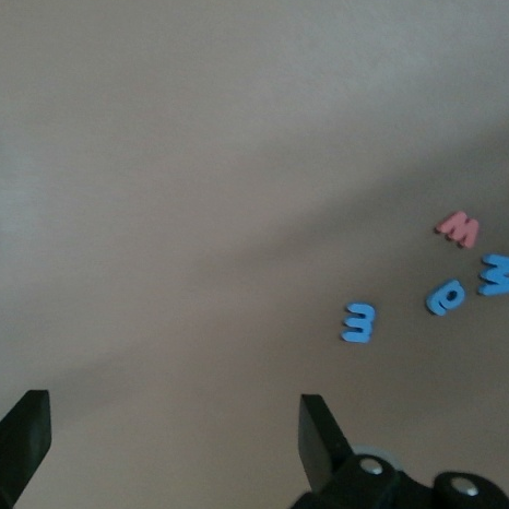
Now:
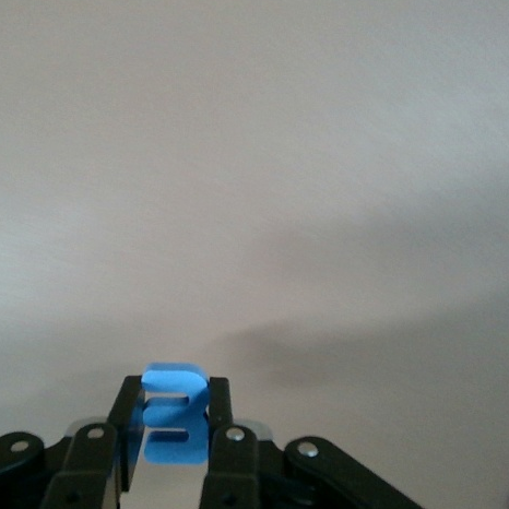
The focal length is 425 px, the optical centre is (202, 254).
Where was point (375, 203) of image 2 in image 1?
[338, 143]
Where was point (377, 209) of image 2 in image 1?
[339, 146]
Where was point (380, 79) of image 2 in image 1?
[334, 65]
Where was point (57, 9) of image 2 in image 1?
[124, 38]
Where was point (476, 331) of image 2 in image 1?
[400, 211]
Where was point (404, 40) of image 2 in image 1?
[346, 39]
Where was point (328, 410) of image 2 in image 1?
[322, 269]
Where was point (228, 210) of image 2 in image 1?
[252, 158]
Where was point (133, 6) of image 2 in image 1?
[175, 31]
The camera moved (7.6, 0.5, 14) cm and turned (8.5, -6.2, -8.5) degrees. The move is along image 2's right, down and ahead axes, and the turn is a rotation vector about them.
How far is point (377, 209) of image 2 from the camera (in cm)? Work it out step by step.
Match in image 1: (339, 146)
Lens distortion: small
With the camera's turn undone = (339, 146) rotated by (-8.5, 6.2, 8.5) degrees = (398, 233)
Disparity in y = 233 - 209 = 24 px
Pixels from centre = 233 - 254 = -21 px
Depth = (focal length * move down - pixels from centre * move ahead) / disparity = (425 * 0.5 - (-21) * 14) / 24 = (212.5 - (-294)) / 24 = 506.5 / 24 = 21.1 cm
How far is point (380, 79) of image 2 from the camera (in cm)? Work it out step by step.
Match in image 1: (334, 65)
Lens distortion: small
With the camera's turn undone = (334, 65) rotated by (-8.5, 6.2, 8.5) degrees = (400, 154)
Disparity in y = 154 - 79 = 75 px
Pixels from centre = 154 - 254 = -100 px
Depth = (focal length * move down - pixels from centre * move ahead) / disparity = (425 * 0.5 - (-100) * 14) / 75 = (212.5 - (-1400)) / 75 = 1612.5 / 75 = 21.5 cm
